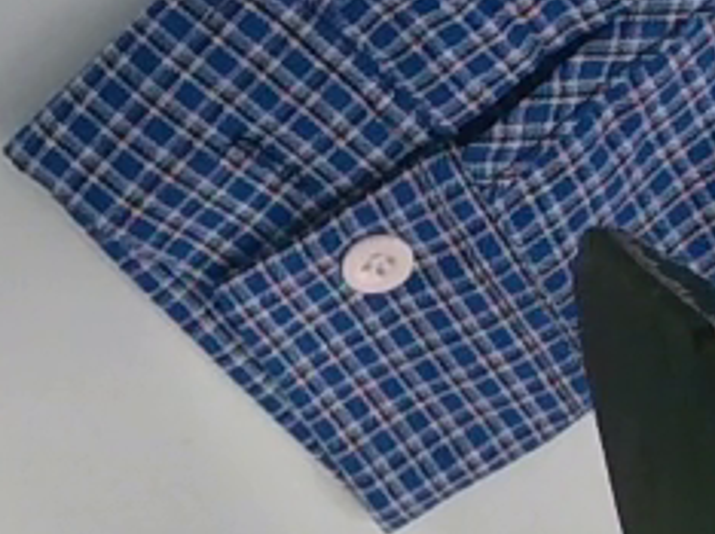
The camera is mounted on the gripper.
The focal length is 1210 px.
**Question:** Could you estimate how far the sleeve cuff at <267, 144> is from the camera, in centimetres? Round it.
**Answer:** Close to 20 centimetres.

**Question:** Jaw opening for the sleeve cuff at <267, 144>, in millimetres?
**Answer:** Maybe 58 millimetres.

